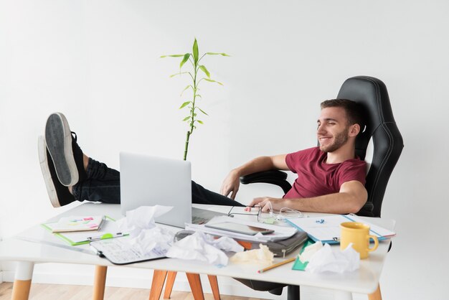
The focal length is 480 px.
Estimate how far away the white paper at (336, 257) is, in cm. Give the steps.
Edge pixels: (308, 260), (360, 261)
Actual span ≈ 12.3 cm
Span in pixels = sqrt((360 - 308)^2 + (261 - 260)^2) = 52 px
Depth = focal length * actual span / span in pixels = 480 * 12.3 / 52 = 113.5 cm
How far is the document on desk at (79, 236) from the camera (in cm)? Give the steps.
Edge pixels: (45, 229), (116, 221)
Actual span ≈ 21.2 cm
Span in pixels = sqrt((116 - 45)^2 + (229 - 221)^2) = 71 px
Depth = focal length * actual span / span in pixels = 480 * 21.2 / 71 = 143.3 cm
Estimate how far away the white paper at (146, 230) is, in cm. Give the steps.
Edge pixels: (121, 230), (169, 230)
Actual span ≈ 13.8 cm
Span in pixels = 169 - 121 = 48 px
Depth = focal length * actual span / span in pixels = 480 * 13.8 / 48 = 138.0 cm
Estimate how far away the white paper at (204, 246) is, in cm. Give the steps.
Edge pixels: (178, 241), (242, 251)
Actual span ≈ 17.1 cm
Span in pixels = sqrt((242 - 178)^2 + (251 - 241)^2) = 65 px
Depth = focal length * actual span / span in pixels = 480 * 17.1 / 65 = 126.3 cm
